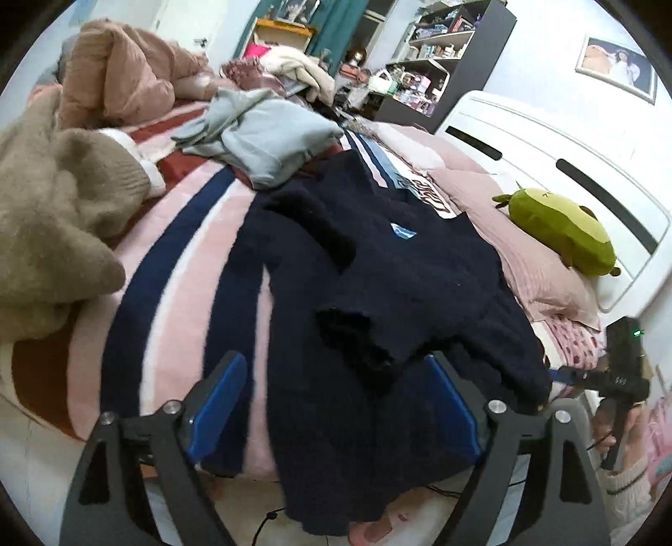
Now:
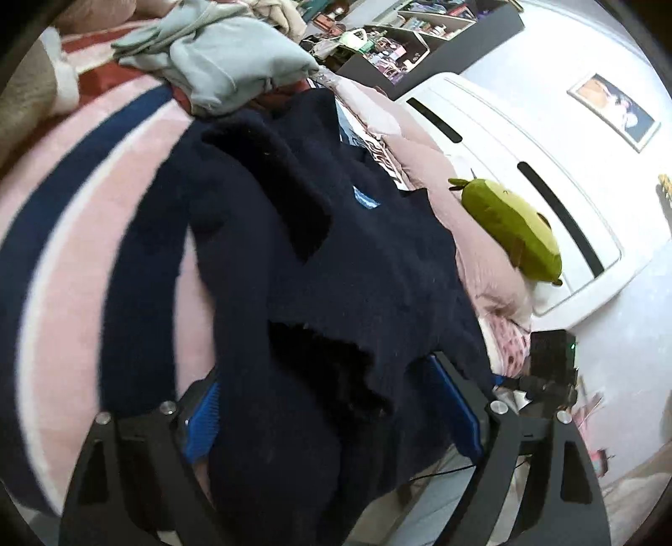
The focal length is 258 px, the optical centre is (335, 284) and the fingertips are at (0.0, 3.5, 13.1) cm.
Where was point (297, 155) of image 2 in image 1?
[331, 209]
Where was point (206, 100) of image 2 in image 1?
[262, 177]
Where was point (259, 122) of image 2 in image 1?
[301, 190]
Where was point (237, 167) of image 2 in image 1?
[291, 223]
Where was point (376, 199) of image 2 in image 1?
[415, 230]
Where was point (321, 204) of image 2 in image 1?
[350, 243]
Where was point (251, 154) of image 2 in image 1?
[297, 214]
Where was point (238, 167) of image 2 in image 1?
[291, 223]
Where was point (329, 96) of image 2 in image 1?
[356, 154]
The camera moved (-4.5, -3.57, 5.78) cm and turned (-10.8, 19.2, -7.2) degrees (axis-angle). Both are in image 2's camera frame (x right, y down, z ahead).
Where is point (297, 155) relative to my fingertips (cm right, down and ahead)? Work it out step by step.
Same point in image 1: (331, 209)
Lens distortion: too large to triangulate
Depth by eye ≈ 19.1 cm
Right of the camera ≈ -3.1 cm
Down from the camera ≈ -10.6 cm
Offset = (right, down, depth) - fingertips = (-3.1, -10.6, 19.1) - (0.0, 3.5, 13.1) = (-3.1, -14.1, 6.0) cm
If I closed now, would that point be between the fingertips? no
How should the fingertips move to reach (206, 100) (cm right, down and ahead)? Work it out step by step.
Same point in image 1: (262, 177)
Lens distortion: too large to triangulate
Depth by eye ≈ 17.4 cm
Right of the camera ≈ -12.1 cm
Down from the camera ≈ -17.4 cm
Offset = (right, down, depth) - fingertips = (-12.1, -17.4, 17.4) - (0.0, 3.5, 13.1) = (-12.1, -20.9, 4.3) cm
If I closed now, would that point be between the fingertips? no
